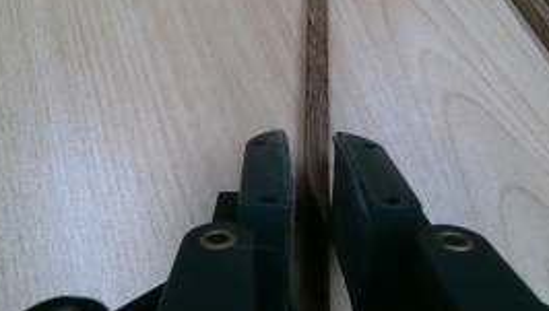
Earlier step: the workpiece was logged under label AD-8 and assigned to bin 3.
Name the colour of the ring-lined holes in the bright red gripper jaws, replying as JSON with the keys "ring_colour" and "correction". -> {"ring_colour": "brass", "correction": "The gripper jaws are black or very dark, not bright red."}
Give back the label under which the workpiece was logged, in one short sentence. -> The workpiece was logged under label AD-8.
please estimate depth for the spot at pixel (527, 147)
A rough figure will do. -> 5in
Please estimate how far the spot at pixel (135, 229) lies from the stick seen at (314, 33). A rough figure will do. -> 3in
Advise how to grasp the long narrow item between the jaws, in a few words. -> Close both jaws gently and evenly
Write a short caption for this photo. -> Gripper jaws around a brown strip
